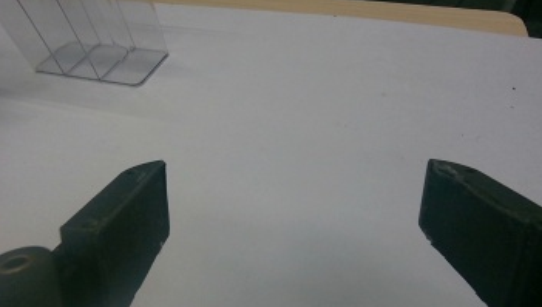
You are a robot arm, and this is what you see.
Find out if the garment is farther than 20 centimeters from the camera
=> This photo doesn't show any garment.
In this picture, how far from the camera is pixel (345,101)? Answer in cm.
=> 26.7 centimeters
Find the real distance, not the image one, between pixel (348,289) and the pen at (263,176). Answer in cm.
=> I can't find the pen in this picture.
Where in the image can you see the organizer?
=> (76,26)
